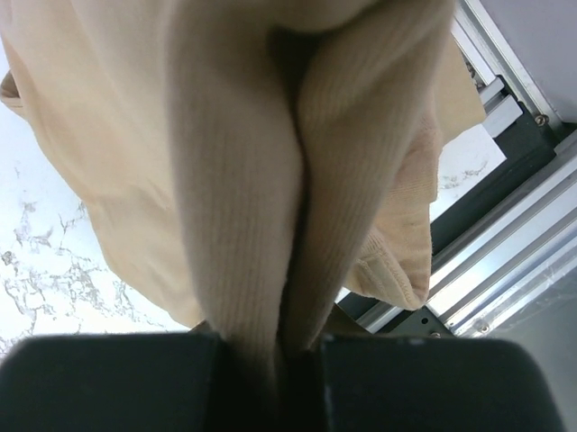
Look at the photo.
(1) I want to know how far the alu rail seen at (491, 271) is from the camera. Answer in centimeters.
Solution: 31.6cm
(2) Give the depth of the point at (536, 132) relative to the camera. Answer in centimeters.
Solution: 29.9cm
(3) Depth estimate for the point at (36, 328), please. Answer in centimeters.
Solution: 30.9cm
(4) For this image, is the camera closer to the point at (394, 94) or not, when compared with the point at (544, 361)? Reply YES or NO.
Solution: YES
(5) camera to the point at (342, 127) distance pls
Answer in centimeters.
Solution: 6.4cm
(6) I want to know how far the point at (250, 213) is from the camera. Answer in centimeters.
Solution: 6.0cm
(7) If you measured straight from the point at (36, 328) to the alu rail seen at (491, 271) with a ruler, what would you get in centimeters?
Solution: 41.0cm
